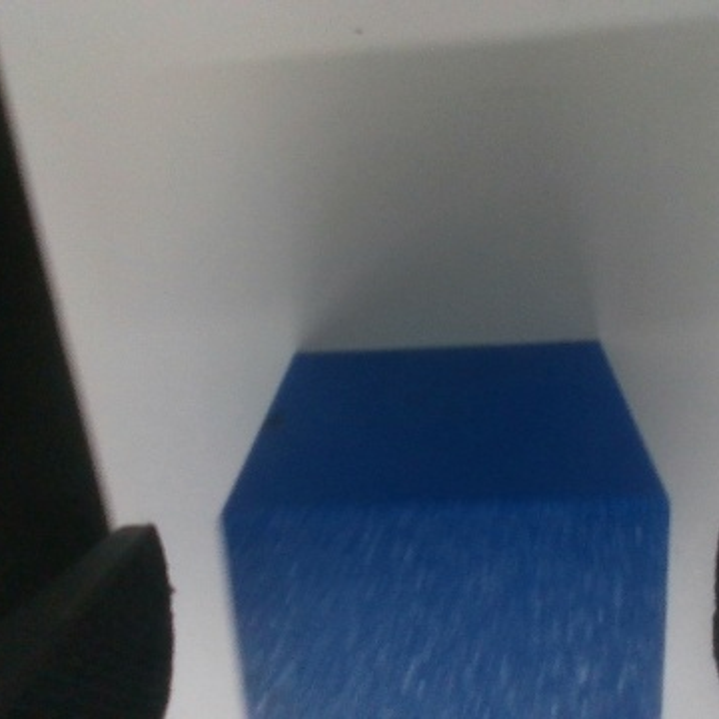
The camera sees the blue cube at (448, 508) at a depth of 9.3 cm.
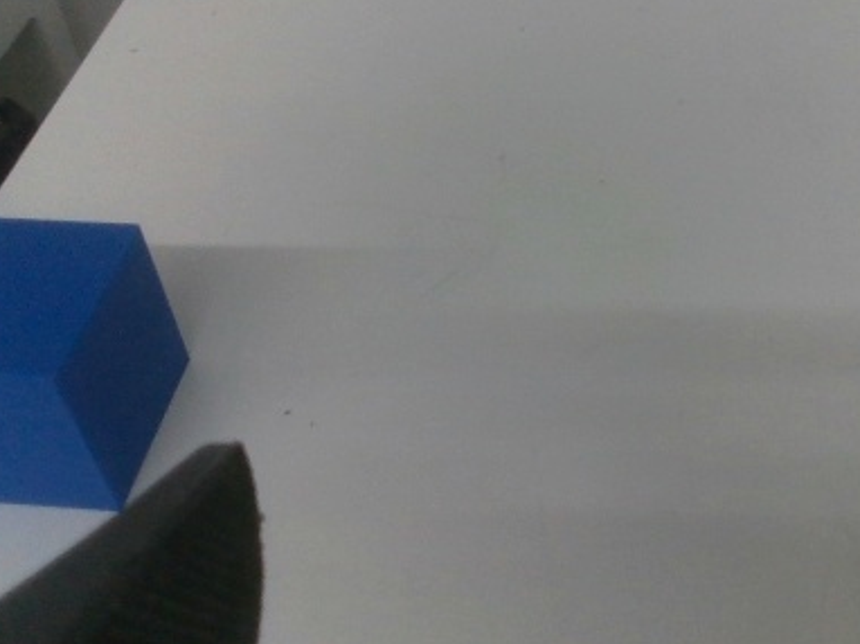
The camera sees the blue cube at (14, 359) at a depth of 21.2 cm.
